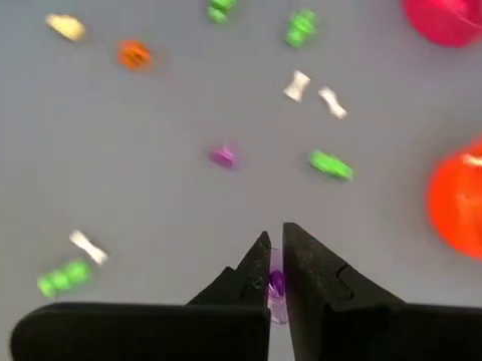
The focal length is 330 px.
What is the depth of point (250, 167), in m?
0.272
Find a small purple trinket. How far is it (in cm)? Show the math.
Pixel: (222, 154)
Opposite edges: (210, 156), (235, 156)
Size in pixels = 235 - 210 = 25 px
Real size ≈ 2.1 cm
Distance from the camera = focal length × real size / size in pixels = 330 × 2.1 / 25 = 27.7 cm
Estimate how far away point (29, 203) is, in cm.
24.1
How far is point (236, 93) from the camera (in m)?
0.278
